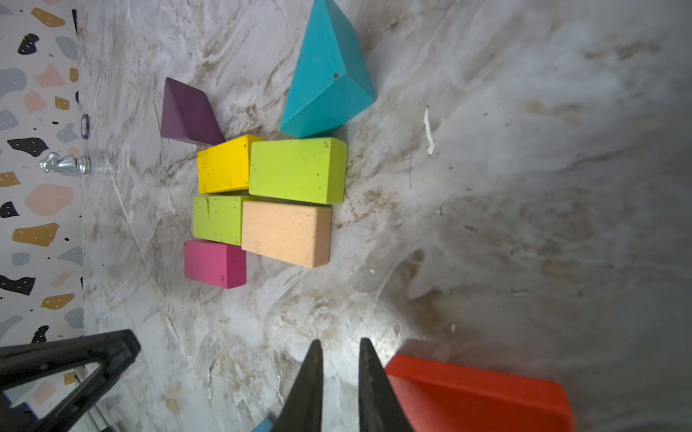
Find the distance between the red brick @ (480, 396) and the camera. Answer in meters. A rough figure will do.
0.08m.
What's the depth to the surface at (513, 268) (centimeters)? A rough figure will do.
9cm.
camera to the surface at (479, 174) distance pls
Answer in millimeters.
93mm.
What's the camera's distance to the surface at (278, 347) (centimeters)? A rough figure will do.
16cm.
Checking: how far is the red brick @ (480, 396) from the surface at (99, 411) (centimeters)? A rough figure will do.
58cm.
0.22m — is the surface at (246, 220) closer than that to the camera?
Yes.
